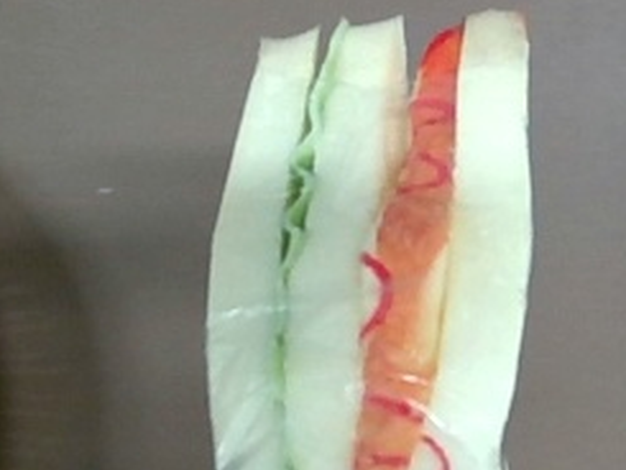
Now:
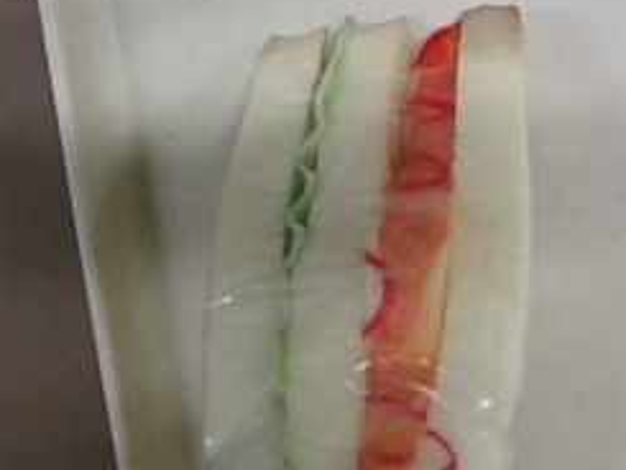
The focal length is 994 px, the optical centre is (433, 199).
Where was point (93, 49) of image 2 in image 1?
out of view
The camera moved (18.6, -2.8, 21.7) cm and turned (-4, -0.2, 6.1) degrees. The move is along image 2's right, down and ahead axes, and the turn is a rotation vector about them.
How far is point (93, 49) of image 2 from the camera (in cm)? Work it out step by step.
Same point in image 1: out of view, so can't triangulate
Estimated depth: about 19.7 cm
